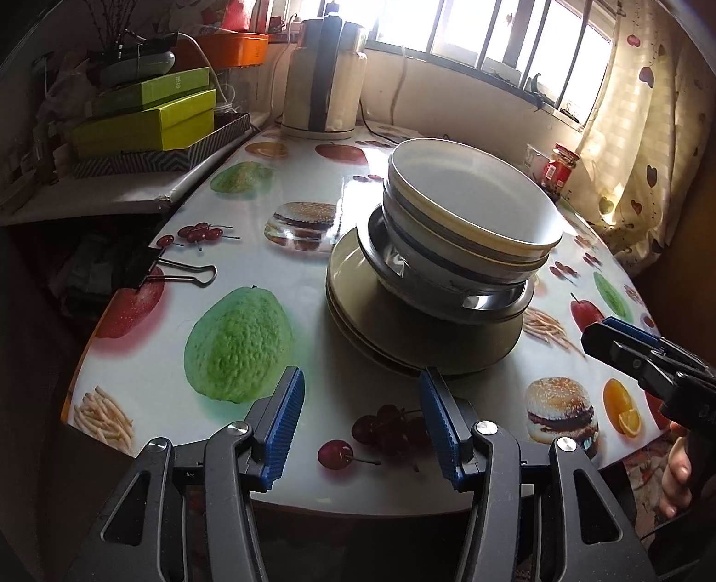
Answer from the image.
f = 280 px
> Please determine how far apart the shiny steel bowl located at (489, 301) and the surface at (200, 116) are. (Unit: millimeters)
approx. 484 millimeters
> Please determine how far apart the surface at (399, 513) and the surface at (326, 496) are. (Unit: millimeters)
approx. 40 millimeters
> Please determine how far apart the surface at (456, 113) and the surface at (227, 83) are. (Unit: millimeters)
approx. 560 millimeters
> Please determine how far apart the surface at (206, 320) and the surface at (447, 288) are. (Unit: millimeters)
approx. 157 millimeters
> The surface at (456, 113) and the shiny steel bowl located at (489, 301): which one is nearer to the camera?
the shiny steel bowl located at (489, 301)
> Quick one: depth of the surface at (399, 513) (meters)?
approx. 0.114 meters
